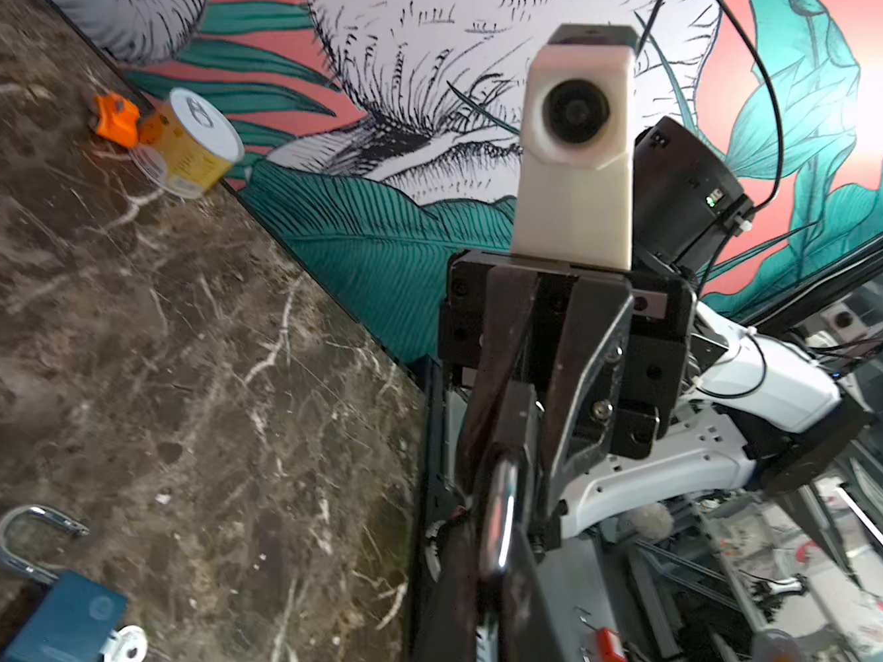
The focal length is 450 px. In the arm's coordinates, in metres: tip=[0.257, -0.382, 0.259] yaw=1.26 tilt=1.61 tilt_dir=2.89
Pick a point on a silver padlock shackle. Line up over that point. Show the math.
Silver padlock shackle: pixel (506, 508)
Spot straight below the gripper: below the image
Offset right in the image ≈ -0.005 m
Offset up in the image ≈ 0.000 m
Image right, in the arm's axes = (cos(yaw), sin(yaw)) = (cos(1.26), sin(1.26)) = (0.306, 0.952)
Image up, in the arm's axes = (-sin(yaw), cos(yaw)) = (-0.952, 0.306)
Move = offset right × image right + offset up × image up = -0.005 × (0.306, 0.952) + 0.000 × (-0.952, 0.306) = (-0.002, -0.005) m
Goal = tip + move = (0.257, -0.382) + (-0.002, -0.005) = (0.255, -0.387) m
Length of the move = √((-0.002)² + (-0.005)²) = 0.005 m
Lined up already (within 0.02 m)? 0.005 < 0.02, so yes
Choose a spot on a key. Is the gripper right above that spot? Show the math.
Key: pixel (126, 650)
Spot straight below the gripper: below the image
Offset right in the image ≈ 0.012 m
Offset up in the image ≈ 0.080 m
Image right, in the arm's axes = (cos(yaw), sin(yaw)) = (cos(1.26), sin(1.26)) = (0.306, 0.952)
Image up, in the arm's axes = (-sin(yaw), cos(yaw)) = (-0.952, 0.306)
Move = offset right × image right + offset up × image up = 0.012 × (0.306, 0.952) + 0.080 × (-0.952, 0.306) = (-0.072, 0.036) m
Goal = tip + move = (0.257, -0.382) + (-0.072, 0.036) = (0.185, -0.346) m
Length of the move = √((-0.072)² + 0.036²) = 0.080 m
Lined up (within 0.02 m)? 0.080 ≥ 0.02, so no
